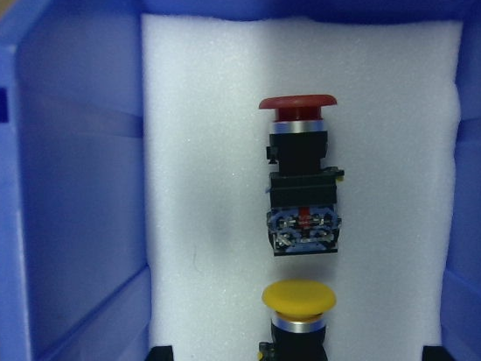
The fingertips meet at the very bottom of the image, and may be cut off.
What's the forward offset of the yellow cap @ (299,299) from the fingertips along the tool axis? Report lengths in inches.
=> 1.9 in forward.
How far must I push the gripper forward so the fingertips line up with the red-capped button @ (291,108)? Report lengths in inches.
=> 1.6 in.
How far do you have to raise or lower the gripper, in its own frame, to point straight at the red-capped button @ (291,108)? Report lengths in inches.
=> Go 3.9 in up.
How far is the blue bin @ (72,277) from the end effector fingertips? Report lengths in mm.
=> Looks like 92 mm.
